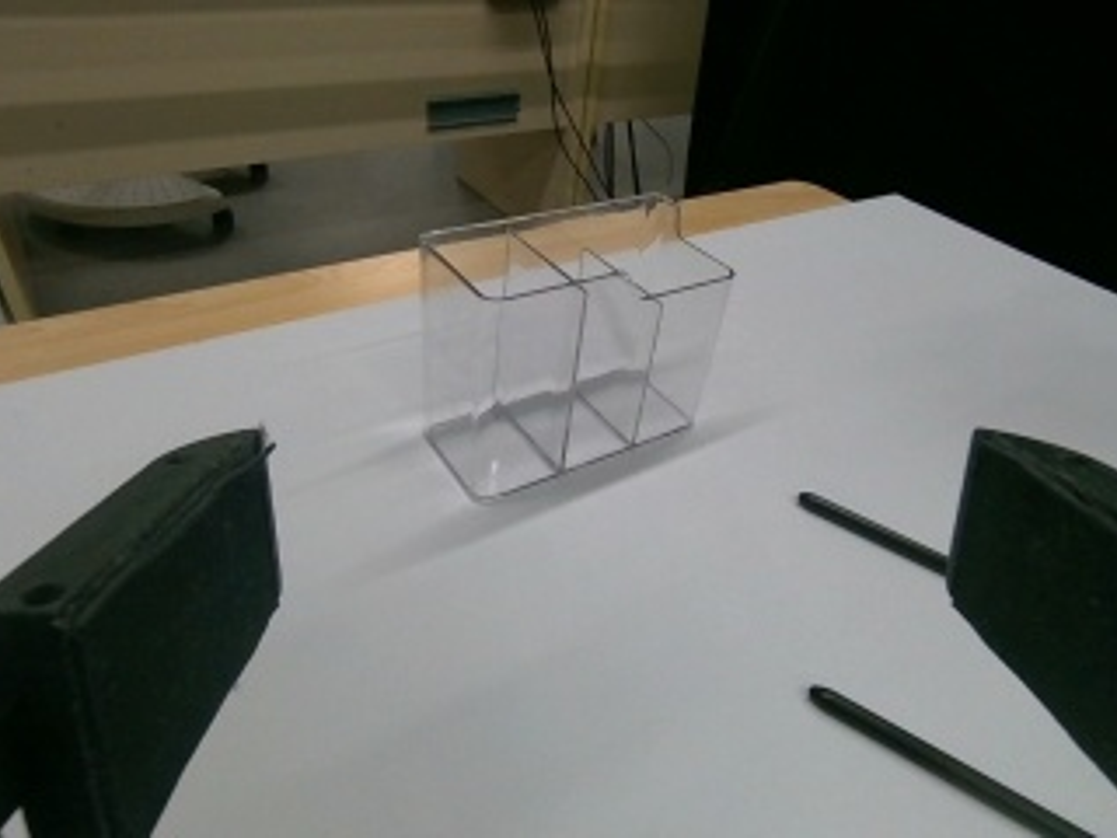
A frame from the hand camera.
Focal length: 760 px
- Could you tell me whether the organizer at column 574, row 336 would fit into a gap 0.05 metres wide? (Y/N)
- N.
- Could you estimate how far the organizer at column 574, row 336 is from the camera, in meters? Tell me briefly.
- Maybe 0.298 metres.
